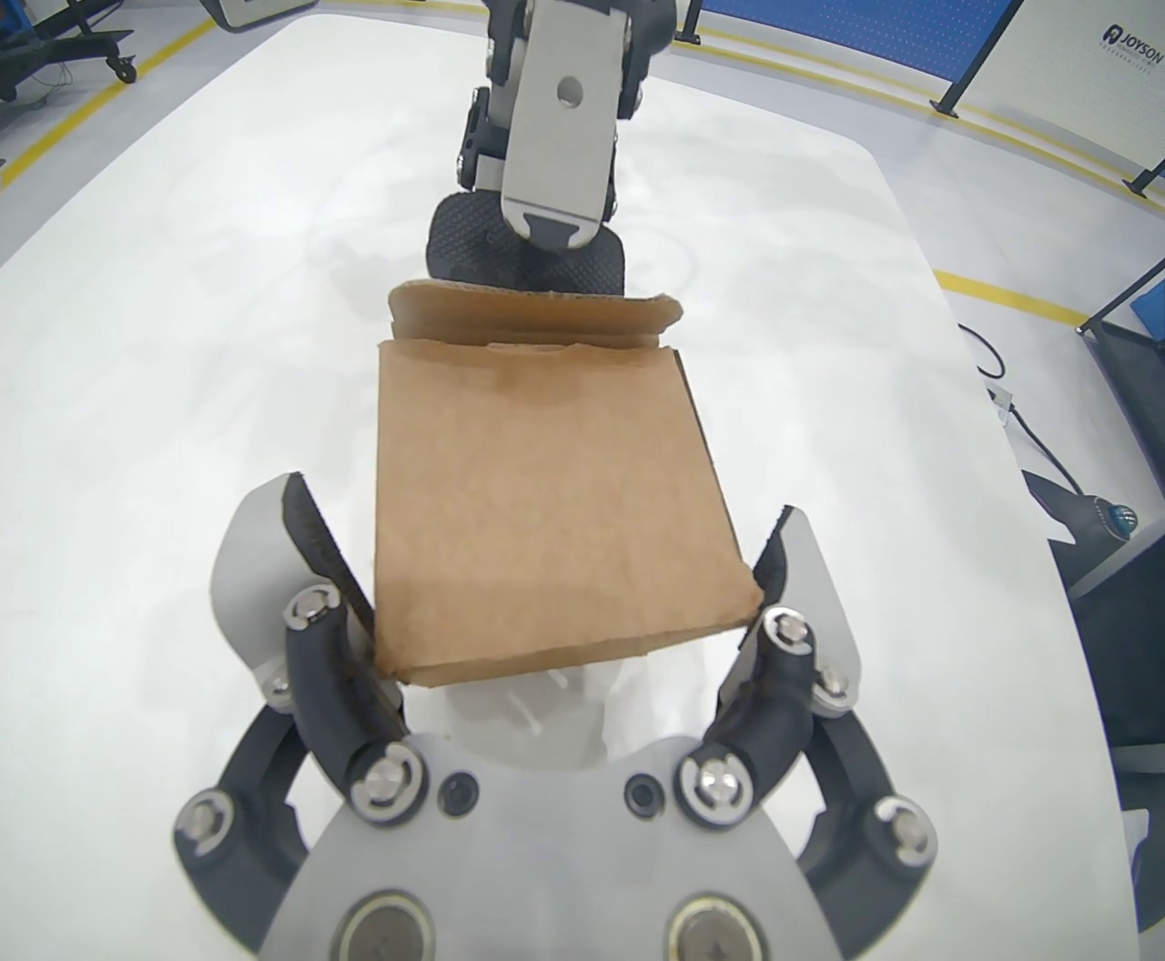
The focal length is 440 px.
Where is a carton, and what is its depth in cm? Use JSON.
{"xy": [535, 492], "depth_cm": 9.6}
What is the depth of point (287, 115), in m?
0.29
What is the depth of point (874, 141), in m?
1.86
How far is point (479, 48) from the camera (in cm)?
39.0
